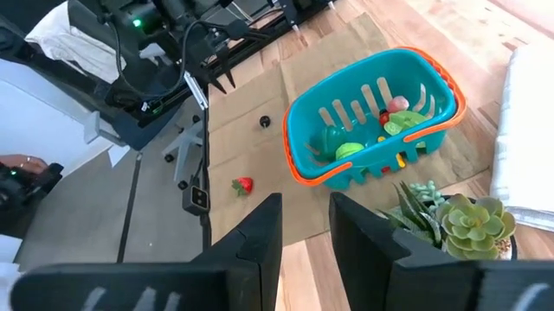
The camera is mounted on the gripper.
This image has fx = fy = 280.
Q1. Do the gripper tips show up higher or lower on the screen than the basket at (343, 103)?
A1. Lower.

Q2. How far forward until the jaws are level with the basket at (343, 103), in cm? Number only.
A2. 38.4

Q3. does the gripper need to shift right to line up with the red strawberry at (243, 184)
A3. No.

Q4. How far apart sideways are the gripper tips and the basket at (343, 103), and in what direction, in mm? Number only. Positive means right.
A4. +91

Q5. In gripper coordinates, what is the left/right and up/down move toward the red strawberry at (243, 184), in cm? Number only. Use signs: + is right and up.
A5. (-8.6, -18.5)

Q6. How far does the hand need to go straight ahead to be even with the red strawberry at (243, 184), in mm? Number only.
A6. 388

